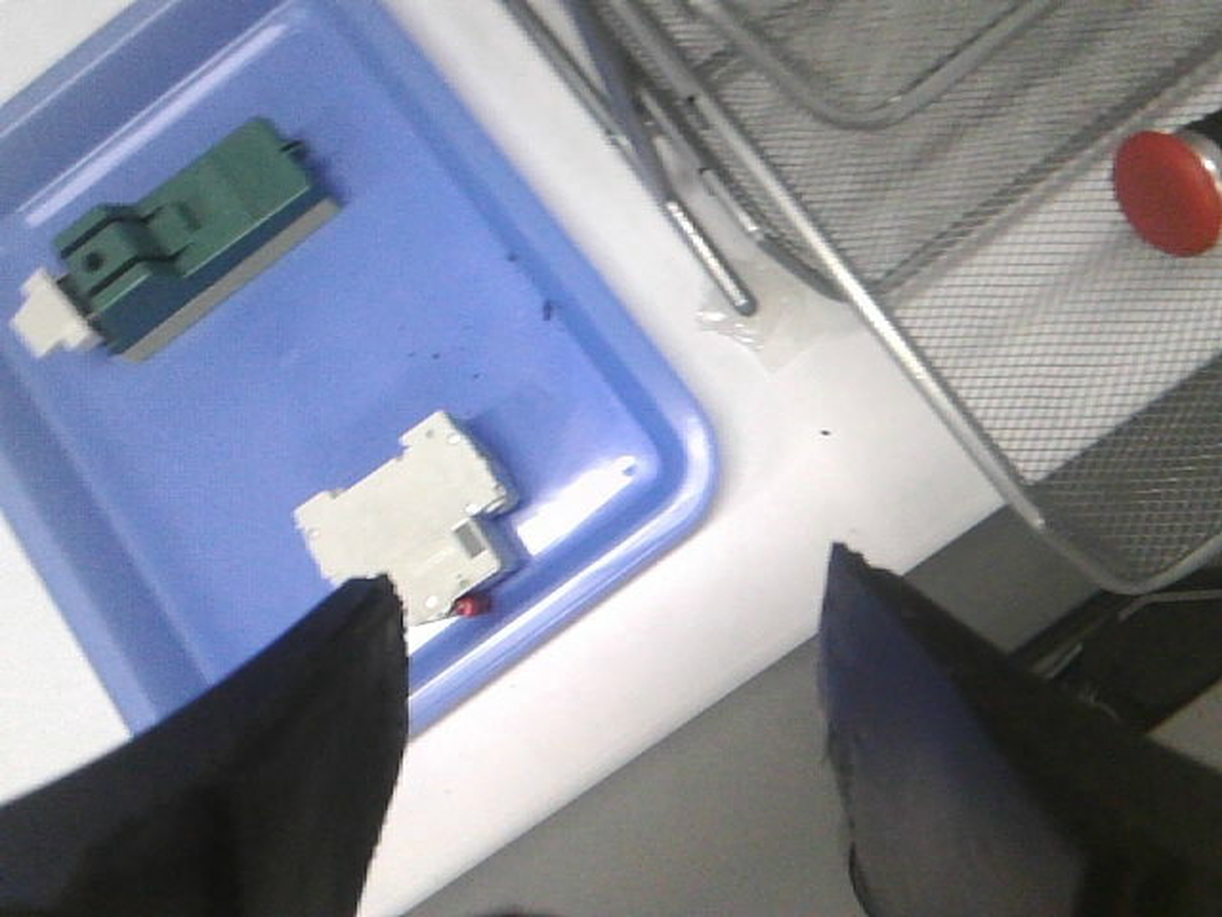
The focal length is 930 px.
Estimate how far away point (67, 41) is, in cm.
45.1
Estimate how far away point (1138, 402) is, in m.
0.371
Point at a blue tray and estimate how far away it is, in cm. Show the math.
Position in the image: (155, 478)
Opposite edges: (35, 558), (520, 183)
Size in the image = √((520 − 35)² + (558 − 183)²) = 613 px
Actual size ≈ 25.4 cm
Depth = focal length × actual size ÷ size in the image = 930 × 25.4 ÷ 613 = 38.5 cm
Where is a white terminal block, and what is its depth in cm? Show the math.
Position in the image: (409, 524)
Opposite edges: (343, 582), (498, 474)
Size in the image = √((498 − 343)² + (582 − 474)²) = 189 px
Actual size ≈ 7.3 cm
Depth = focal length × actual size ÷ size in the image = 930 × 7.3 ÷ 189 = 35.9 cm
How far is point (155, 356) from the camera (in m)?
0.425
